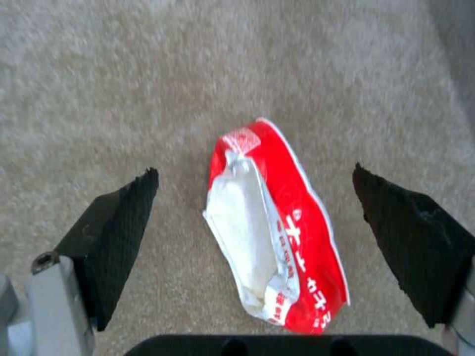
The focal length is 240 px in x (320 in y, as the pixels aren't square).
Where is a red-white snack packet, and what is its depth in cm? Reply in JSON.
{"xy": [267, 219], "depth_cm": 17.6}
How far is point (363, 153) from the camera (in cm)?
29.0
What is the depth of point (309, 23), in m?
0.312
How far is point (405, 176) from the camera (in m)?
0.300
